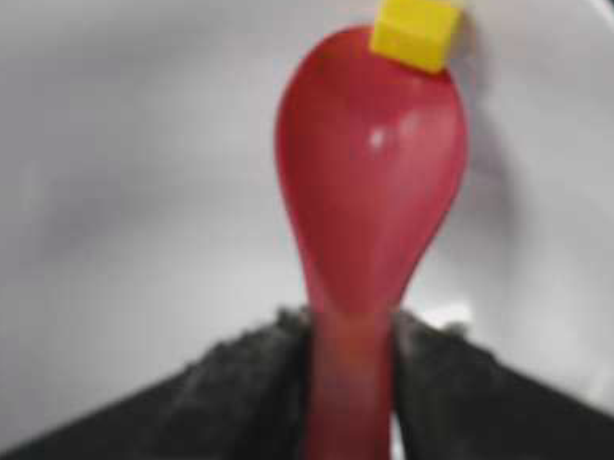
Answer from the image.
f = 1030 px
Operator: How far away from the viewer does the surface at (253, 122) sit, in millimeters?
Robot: 236
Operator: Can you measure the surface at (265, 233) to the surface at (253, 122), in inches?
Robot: 1.0
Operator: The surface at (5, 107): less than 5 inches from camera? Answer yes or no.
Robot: no
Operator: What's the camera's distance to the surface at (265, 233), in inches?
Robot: 9.4
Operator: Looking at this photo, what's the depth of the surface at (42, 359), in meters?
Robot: 0.220
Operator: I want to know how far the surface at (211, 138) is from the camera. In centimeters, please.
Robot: 23.6
